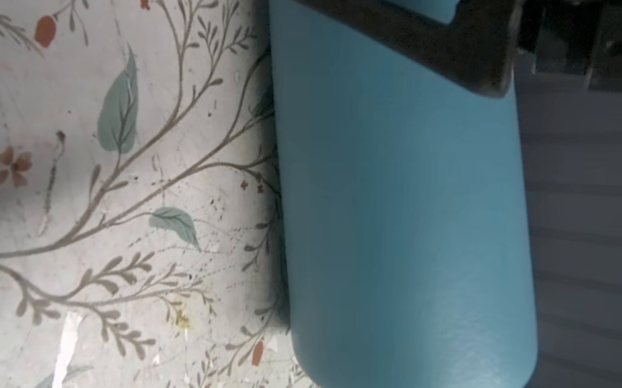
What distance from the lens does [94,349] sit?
0.134m

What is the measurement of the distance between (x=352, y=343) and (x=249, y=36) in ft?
0.399

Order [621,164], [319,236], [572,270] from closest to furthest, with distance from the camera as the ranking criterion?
[319,236] → [621,164] → [572,270]

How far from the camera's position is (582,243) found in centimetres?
60.8

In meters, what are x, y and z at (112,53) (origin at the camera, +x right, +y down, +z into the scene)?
(-0.064, -0.042, 0.133)

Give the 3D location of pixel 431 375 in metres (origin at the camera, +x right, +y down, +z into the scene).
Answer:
(0.040, 0.059, 0.166)

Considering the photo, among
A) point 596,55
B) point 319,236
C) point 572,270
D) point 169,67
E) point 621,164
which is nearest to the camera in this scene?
point 596,55

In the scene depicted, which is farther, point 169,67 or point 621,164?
point 621,164

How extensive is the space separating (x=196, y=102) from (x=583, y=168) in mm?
547

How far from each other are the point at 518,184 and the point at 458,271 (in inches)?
1.58

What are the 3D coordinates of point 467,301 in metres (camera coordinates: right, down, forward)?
(0.051, 0.035, 0.167)

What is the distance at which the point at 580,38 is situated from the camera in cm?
11.6

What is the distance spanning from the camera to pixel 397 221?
6.34 inches

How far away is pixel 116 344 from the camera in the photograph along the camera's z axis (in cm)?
14.1

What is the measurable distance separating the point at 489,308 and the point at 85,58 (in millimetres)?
156

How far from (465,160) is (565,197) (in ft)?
1.661

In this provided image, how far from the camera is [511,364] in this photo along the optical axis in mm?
175

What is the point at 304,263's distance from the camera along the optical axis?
0.179 metres

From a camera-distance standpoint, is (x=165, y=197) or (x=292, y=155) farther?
(x=292, y=155)

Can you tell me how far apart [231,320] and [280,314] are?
0.035 m

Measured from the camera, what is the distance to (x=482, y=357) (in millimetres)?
169

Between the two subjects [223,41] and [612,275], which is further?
[612,275]

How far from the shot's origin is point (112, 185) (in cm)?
13.6
